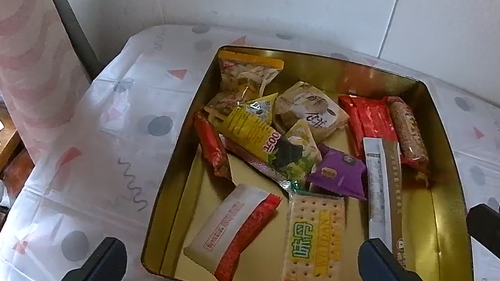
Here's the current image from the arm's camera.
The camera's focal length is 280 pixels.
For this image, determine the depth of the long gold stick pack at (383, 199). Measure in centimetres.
Approximately 24.1 cm.
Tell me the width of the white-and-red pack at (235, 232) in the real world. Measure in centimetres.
Approximately 4.1 cm.
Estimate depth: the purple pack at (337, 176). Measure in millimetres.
Approximately 247 mm.
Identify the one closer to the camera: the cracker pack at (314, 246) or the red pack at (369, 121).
The cracker pack.
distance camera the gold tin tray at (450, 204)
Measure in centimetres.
Approximately 23.1 cm.
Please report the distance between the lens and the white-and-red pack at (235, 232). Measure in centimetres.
Approximately 22.6 cm.
